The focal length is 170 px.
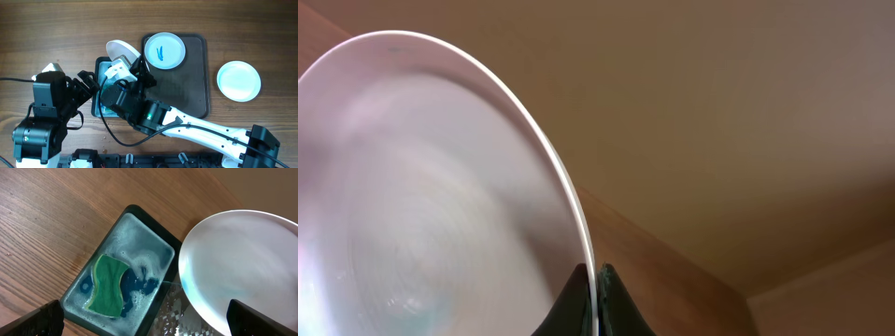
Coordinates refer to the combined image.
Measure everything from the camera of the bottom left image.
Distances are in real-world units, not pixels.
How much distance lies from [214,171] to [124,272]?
0.47 meters

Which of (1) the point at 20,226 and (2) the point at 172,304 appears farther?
(2) the point at 172,304

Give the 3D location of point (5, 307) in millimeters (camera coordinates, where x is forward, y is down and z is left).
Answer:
(274, 94, 243)

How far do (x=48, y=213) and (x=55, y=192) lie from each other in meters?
0.05

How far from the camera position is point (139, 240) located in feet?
1.33

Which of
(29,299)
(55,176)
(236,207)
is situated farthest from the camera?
(236,207)

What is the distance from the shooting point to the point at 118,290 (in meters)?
0.36

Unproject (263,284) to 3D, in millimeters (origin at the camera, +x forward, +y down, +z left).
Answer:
(207, 41, -142)

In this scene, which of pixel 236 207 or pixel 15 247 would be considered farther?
pixel 236 207

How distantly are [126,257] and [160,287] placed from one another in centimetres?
11.5

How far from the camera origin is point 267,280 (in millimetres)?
204

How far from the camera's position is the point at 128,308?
369mm

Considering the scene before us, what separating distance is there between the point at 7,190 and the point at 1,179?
2.3 cm

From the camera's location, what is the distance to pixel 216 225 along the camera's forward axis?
0.21 m

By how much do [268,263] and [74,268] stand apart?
32.3cm

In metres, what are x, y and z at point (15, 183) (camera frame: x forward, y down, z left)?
(0.303, -0.129, 0.253)

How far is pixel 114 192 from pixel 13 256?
0.24m

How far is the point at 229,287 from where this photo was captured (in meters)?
0.23

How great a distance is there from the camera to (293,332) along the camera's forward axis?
0.06 m

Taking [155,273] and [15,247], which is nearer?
[15,247]

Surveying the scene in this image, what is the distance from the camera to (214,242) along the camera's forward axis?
22.4 cm

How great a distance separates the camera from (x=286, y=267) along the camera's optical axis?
0.613 feet

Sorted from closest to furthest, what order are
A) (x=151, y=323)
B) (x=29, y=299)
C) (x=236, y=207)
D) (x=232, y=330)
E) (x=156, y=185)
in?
1. (x=232, y=330)
2. (x=29, y=299)
3. (x=151, y=323)
4. (x=156, y=185)
5. (x=236, y=207)
